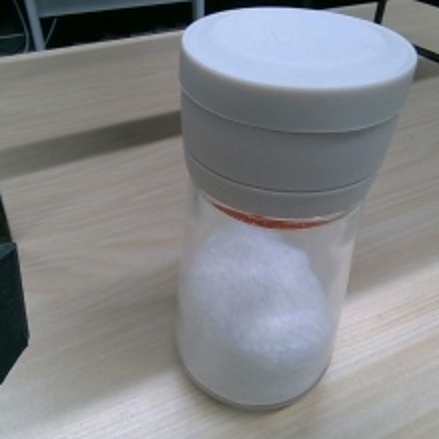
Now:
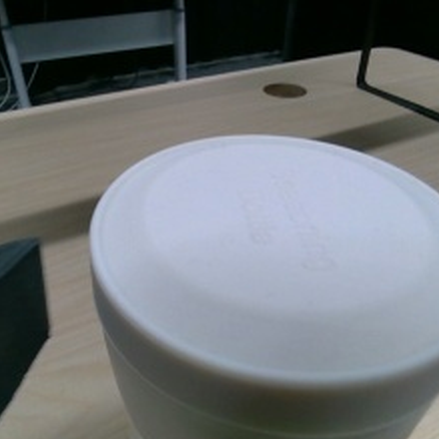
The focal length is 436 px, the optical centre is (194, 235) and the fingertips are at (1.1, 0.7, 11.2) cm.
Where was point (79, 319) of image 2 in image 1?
[122, 210]
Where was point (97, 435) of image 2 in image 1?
[141, 287]
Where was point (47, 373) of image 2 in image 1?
[98, 247]
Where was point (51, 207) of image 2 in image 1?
[93, 128]
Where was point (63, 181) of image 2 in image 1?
[101, 109]
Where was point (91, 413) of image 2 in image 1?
[136, 273]
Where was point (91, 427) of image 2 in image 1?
[136, 282]
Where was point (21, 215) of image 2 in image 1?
[67, 133]
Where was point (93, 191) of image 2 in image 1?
[130, 116]
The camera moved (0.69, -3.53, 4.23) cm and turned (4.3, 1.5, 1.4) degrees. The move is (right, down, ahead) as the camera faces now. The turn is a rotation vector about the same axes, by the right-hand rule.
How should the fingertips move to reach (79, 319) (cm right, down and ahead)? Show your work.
Match in image 1: (122, 210)
Lens distortion: small
Corrected for the turn = (122, 210) rotated by (-4.3, -1.5, -1.4) degrees = (110, 245)
Disparity in y = 245 - 319 = -74 px
Pixels from centre = 245 - 235 = 10 px
Depth = (focal length * move down - pixels from centre * move ahead) / disparity = (436 * (-3.53) - 10 * 4.23) / (-74) = (-1539.08 - 42.3) / (-74) = -1581.38 / (-74) = 21.4 cm
Right of the camera = (x - centre x) * depth / focal length = (79 - 194) * 21.4 / 436 = -5.6 cm
Down from the camera = (y - centre y) * depth / focal length = (319 - 235) * 21.4 / 436 = 4.1 cm
From the fingertips = (right, down, depth) - fingertips = (-5.6, 4.1, 21.4) - (1.1, 0.7, 11.2) = (-6.7, 3.4, 10.2) cm
Between the fingers? no
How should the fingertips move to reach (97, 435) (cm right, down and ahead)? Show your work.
Match in image 1: (141, 287)
Lens distortion: small
Corrected for the turn = (141, 287) rotated by (-4.3, -1.5, -1.4) degrees = (130, 322)
Disparity in y = 322 - 435 = -113 px
Pixels from centre = 322 - 235 = 87 px
Depth = (focal length * move down - pixels from centre * move ahead) / disparity = (436 * (-3.53) - 87 * 4.23) / (-113) = (-1539.08 - 368.01) / (-113) = -1907.09 / (-113) = 16.9 cm
Right of the camera = (x - centre x) * depth / focal length = (97 - 194) * 16.9 / 436 = -3.8 cm
Down from the camera = (y - centre y) * depth / focal length = (435 - 235) * 16.9 / 436 = 7.8 cm
From the fingertips = (right, down, depth) - fingertips = (-3.8, 7.8, 16.9) - (1.1, 0.7, 11.2) = (-4.9, 7.1, 5.7) cm
Between the fingers? no
